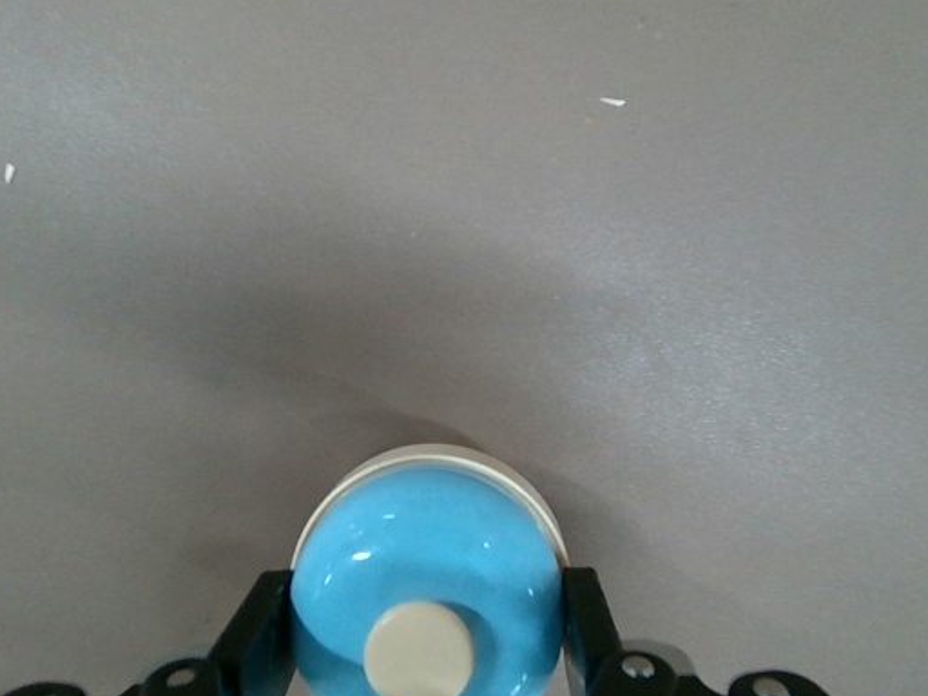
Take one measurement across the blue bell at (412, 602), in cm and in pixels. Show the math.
Real size ≈ 5.2 cm
Endpoints: (292, 602), (560, 602)
Size in pixels = 560 - 292 = 268 px
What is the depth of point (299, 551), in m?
0.152
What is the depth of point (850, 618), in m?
0.184
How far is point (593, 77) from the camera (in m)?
0.182
